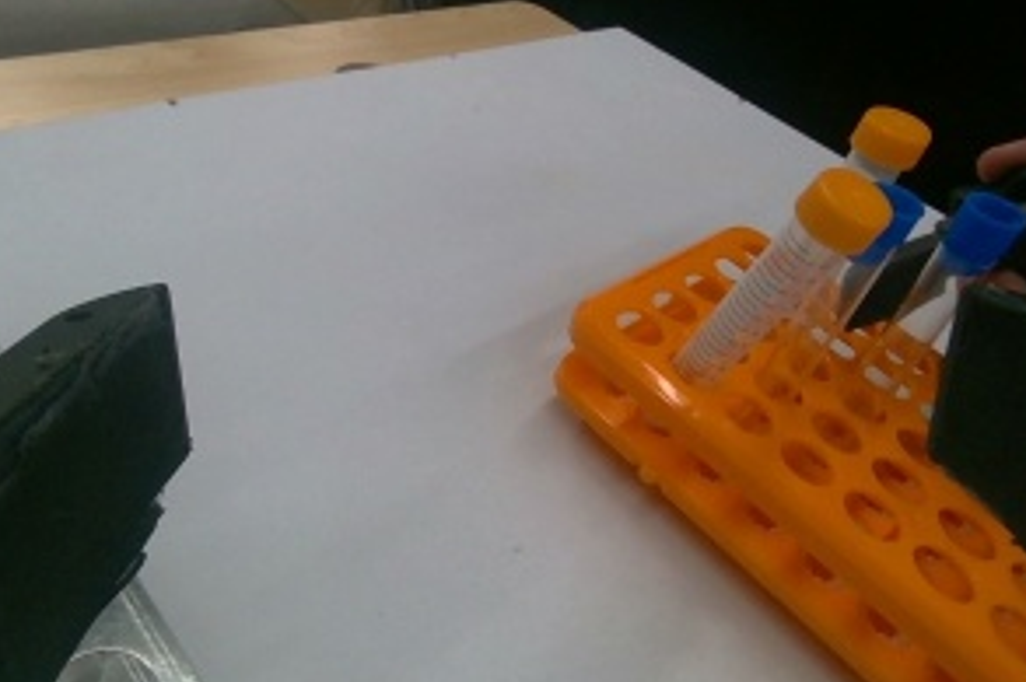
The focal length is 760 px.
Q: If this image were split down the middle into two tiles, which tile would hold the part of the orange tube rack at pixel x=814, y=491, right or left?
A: Right.
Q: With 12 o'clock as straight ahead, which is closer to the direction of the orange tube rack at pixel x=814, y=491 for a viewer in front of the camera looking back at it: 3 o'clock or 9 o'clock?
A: 9 o'clock.
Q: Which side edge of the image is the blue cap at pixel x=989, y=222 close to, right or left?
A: Right.
